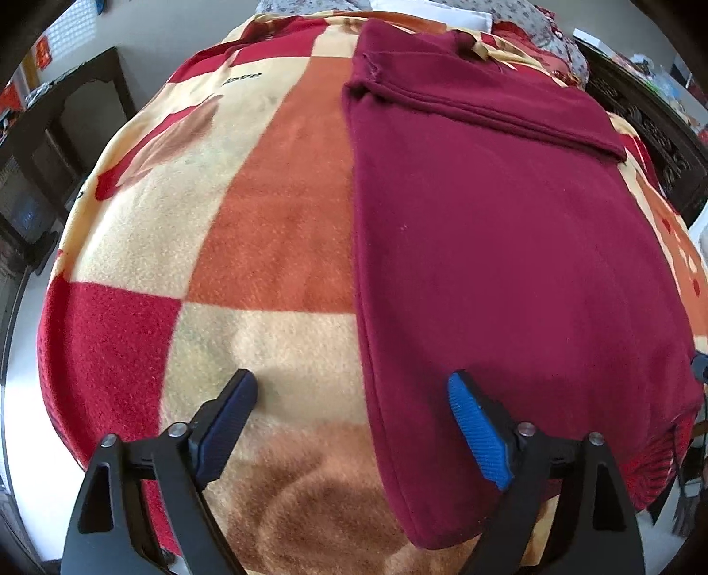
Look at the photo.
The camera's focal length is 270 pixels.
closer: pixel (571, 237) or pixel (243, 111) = pixel (571, 237)
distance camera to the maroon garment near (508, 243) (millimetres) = 150
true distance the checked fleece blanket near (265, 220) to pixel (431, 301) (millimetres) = 103
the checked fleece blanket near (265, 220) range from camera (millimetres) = 149
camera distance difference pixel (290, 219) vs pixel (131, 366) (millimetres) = 48
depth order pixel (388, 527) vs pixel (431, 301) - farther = pixel (431, 301)
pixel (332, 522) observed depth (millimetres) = 90
